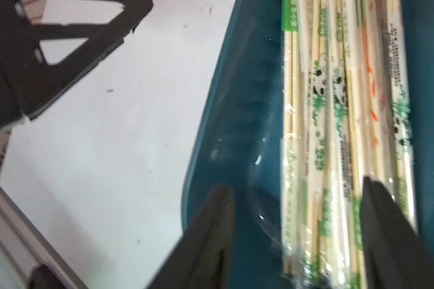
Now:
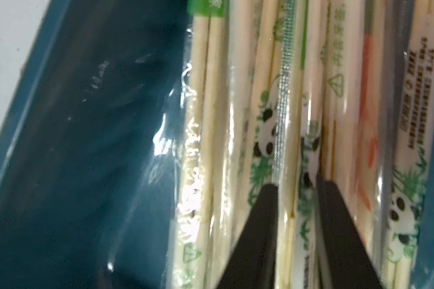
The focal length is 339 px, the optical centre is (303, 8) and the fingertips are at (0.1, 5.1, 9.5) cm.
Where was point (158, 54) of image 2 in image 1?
[271, 57]
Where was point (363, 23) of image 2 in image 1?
[356, 20]
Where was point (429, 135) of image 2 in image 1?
[404, 76]
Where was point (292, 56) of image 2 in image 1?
[328, 42]
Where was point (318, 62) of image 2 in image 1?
[337, 42]
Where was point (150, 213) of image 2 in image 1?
[272, 139]
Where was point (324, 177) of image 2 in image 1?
[345, 99]
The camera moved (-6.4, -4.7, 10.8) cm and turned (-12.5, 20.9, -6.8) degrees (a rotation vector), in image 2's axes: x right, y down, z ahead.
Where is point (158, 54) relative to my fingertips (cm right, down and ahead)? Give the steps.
Match in image 1: (271, 57)
Lens distortion: small
Corrected for the turn = (271, 57) rotated by (12.5, -20.9, 6.8) degrees = (134, -29)
Parallax in y = -29 - 54 = -83 px
Pixels from centre = -29 - 8 = -37 px
Depth = (focal length * move down - pixels from centre * move ahead) / parallax = (339 * (-4.7) - (-37) * 10.8) / (-83) = (-1593.3 - (-399.6)) / (-83) = -1193.7 / (-83) = 14.4 cm
Right of the camera = (x - centre x) * depth / focal length = (158 - 303) * 14.4 / 339 = -6.2 cm
Down from the camera = (y - centre y) * depth / focal length = (54 - 8) * 14.4 / 339 = 2.0 cm
Offset = (right, down, depth) - fingertips = (-6.2, 2.0, 14.4) - (0.1, 5.1, 9.5) = (-6.3, -3.1, 4.9) cm
Between the fingers? no
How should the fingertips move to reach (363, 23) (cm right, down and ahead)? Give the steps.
Match in image 1: (356, 20)
Lens distortion: small
Corrected for the turn = (356, 20) rotated by (12.5, -20.9, 6.8) degrees = (233, -57)
Parallax in x = 233 - 363 = -130 px
Pixels from centre = 233 - 303 = -70 px
Depth = (focal length * move right - pixels from centre * move ahead) / parallax = (339 * (-6.4) - (-70) * 10.8) / (-130) = (-2169.6 - (-756)) / (-130) = -1413.6 / (-130) = 10.9 cm
Right of the camera = (x - centre x) * depth / focal length = (363 - 303) * 10.9 / 339 = 1.9 cm
Down from the camera = (y - centre y) * depth / focal length = (23 - 8) * 10.9 / 339 = 0.5 cm
Offset = (right, down, depth) - fingertips = (1.9, 0.5, 10.9) - (0.1, 5.1, 9.5) = (1.8, -4.6, 1.4) cm
Between the fingers? no
